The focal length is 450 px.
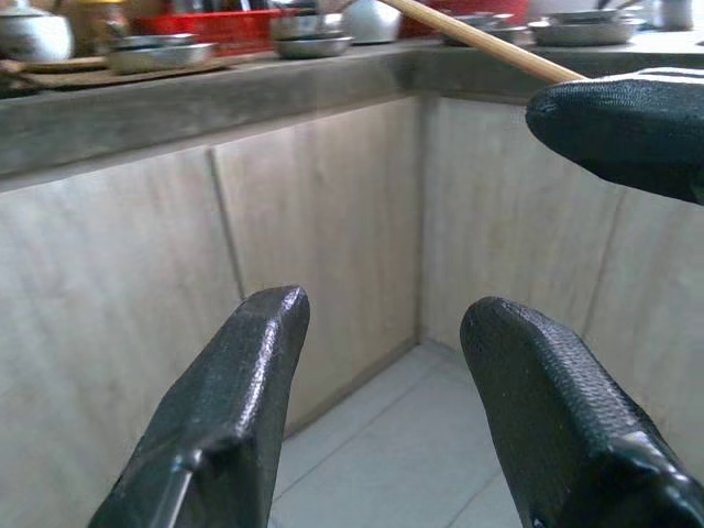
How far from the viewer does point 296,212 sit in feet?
2.68

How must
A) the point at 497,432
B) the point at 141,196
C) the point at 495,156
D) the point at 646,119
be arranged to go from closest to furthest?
1. the point at 497,432
2. the point at 646,119
3. the point at 141,196
4. the point at 495,156

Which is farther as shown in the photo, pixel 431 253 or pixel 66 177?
pixel 431 253

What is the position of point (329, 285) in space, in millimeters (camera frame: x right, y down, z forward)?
(-56, 48, 946)

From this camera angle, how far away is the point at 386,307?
1125mm

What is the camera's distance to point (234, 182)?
2.326ft

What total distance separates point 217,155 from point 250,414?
2.194ft

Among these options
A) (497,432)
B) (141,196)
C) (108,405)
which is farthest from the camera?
(108,405)

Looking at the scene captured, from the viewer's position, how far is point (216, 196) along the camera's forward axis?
2.294 ft

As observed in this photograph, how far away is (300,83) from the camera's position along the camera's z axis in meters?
0.73

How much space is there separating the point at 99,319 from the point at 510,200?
2.479 ft

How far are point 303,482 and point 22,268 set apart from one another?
0.66m

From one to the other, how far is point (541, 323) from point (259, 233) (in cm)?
72.9

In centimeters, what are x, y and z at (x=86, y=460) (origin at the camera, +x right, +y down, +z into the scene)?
(-43.6, 32.0, 71.9)

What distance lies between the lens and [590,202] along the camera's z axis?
78.5 cm

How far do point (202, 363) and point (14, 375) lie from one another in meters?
0.70

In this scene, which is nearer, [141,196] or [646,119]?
[646,119]

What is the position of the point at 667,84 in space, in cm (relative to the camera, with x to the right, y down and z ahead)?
(8.6, -4.9, 12.2)

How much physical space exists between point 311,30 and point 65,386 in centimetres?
70.0

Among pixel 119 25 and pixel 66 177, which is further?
pixel 119 25

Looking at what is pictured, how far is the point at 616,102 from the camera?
0.421 feet

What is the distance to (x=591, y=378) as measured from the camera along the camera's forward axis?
0.07 meters

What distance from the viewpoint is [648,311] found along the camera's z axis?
0.79m
